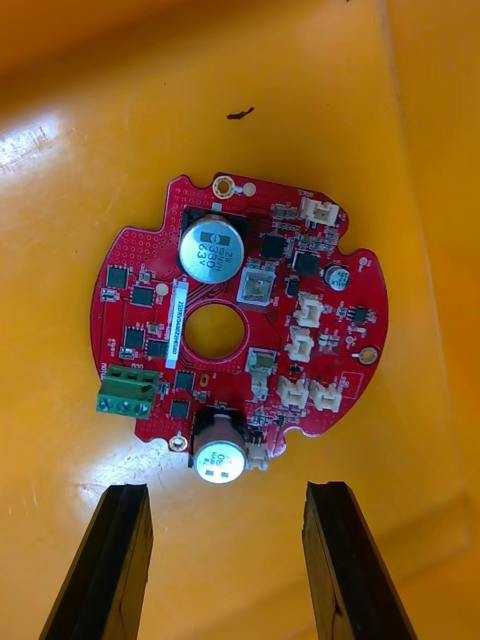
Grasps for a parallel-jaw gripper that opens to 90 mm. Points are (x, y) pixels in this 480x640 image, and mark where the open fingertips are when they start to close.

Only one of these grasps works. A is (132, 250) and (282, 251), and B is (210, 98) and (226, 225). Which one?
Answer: A

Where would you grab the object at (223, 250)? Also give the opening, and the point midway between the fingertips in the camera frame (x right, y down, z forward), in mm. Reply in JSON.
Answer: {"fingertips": [[139, 248], [276, 242]], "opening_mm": 37, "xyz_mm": [-6, -18, 107]}

